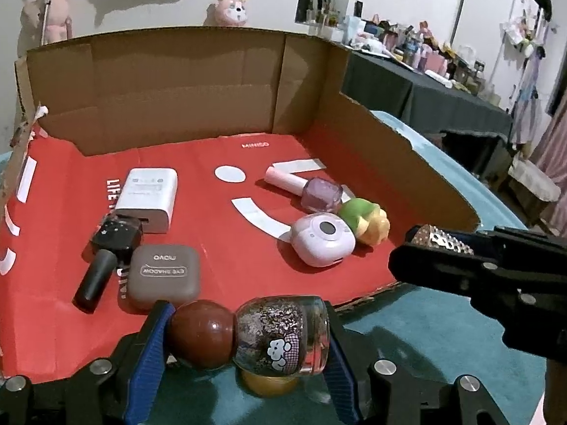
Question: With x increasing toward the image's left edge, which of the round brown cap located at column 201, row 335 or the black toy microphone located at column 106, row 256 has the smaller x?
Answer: The round brown cap

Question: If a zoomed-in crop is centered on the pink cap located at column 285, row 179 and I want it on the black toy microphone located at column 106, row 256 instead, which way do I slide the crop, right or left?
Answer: Left

